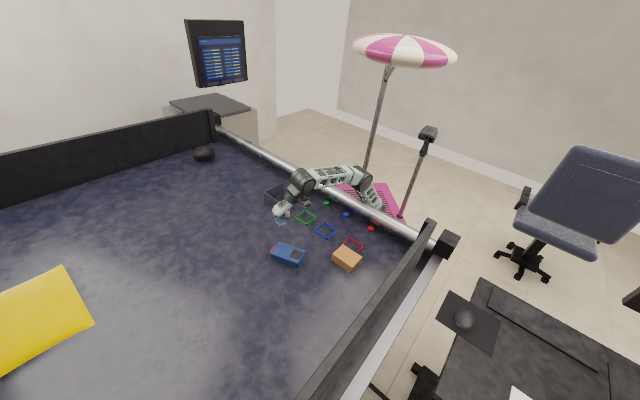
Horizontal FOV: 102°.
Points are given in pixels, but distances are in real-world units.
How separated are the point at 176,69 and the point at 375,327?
310.6 centimetres

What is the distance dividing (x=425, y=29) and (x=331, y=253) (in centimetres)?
430.4

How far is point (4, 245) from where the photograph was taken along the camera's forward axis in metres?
1.181

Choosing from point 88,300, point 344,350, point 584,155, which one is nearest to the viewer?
point 344,350

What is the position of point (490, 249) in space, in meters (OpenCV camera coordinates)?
(1.786, 0.518, 2.738)

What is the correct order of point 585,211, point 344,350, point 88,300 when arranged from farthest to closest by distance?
point 585,211, point 88,300, point 344,350

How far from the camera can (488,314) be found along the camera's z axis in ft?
4.324

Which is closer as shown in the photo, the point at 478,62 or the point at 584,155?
the point at 584,155

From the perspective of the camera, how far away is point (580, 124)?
3413 mm

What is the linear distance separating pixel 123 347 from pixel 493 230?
3381mm

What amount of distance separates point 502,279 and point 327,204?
6.516ft

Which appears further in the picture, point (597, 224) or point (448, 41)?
point (448, 41)

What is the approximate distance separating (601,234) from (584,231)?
8.7 cm

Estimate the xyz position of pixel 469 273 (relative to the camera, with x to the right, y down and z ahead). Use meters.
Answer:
(1.407, 0.692, 2.460)

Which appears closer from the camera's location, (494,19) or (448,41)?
(494,19)

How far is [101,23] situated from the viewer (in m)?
2.187

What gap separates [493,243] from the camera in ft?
9.232

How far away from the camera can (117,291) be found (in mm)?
1059

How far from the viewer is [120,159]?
1.668m

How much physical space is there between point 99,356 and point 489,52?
4948mm

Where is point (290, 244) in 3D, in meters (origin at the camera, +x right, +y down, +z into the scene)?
(-0.151, 0.228, 1.340)

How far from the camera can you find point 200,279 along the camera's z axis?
1.135 m

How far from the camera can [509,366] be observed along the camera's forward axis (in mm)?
1134
